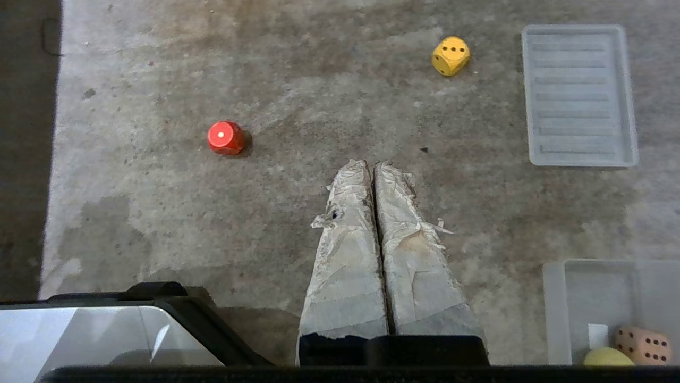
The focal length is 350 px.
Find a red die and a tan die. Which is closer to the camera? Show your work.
Red die: at (225, 138), depth ≈ 61.2 cm
Tan die: at (644, 345), depth ≈ 52.0 cm
Depths: 52.0 < 61.2
Closer to the camera: tan die
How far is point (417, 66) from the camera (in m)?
0.662
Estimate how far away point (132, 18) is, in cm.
72.0
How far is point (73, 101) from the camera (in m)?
0.699
